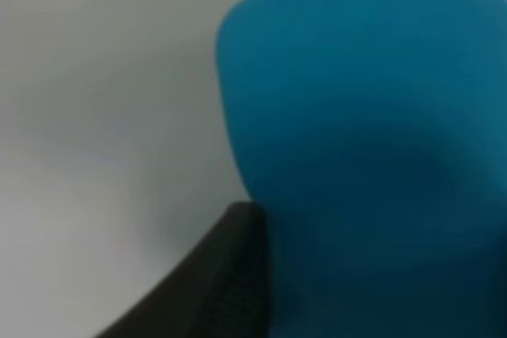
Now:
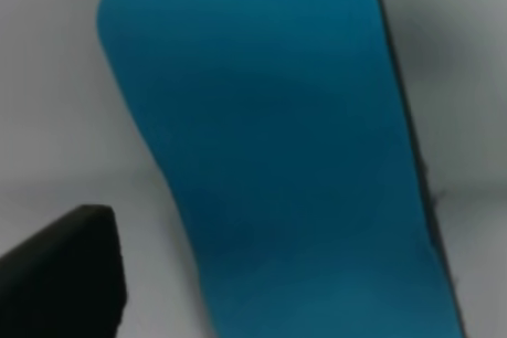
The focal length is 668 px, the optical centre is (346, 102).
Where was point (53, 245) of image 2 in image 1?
on the gripper
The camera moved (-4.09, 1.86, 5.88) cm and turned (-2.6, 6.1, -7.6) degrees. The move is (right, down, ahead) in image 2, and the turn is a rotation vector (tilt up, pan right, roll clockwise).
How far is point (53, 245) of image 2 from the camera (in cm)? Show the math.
Same point in image 1: it moves with the camera, so can't triangulate
Depth by eye ≈ 10.4 cm
